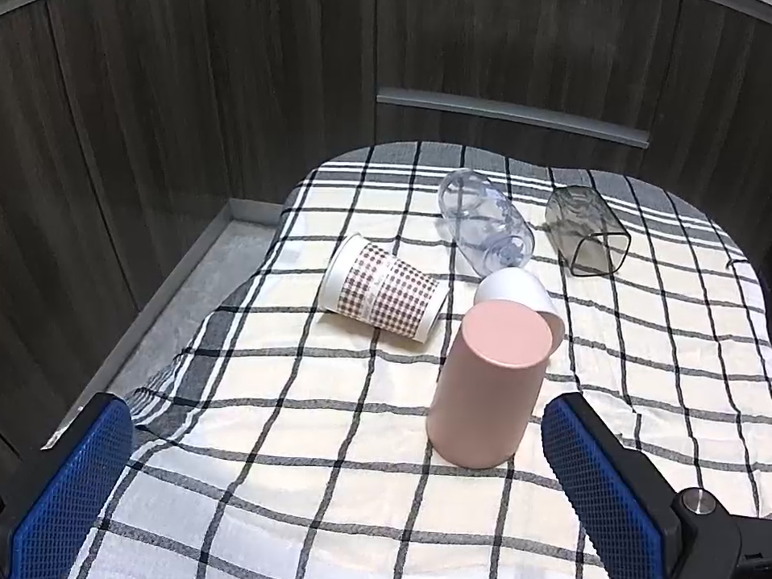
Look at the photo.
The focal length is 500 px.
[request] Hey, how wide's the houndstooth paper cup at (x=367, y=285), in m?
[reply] I'd say 0.057 m.
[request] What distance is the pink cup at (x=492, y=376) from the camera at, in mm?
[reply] I'd estimate 266 mm.
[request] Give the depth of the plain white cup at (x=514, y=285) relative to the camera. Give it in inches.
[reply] Estimated at 14.7 in.
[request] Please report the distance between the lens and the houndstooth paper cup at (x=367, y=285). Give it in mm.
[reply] 390 mm or so.
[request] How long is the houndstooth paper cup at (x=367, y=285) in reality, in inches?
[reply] Somewhere around 3.7 in.
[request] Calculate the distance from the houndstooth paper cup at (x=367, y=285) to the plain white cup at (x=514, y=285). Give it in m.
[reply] Roughly 0.118 m in a straight line.
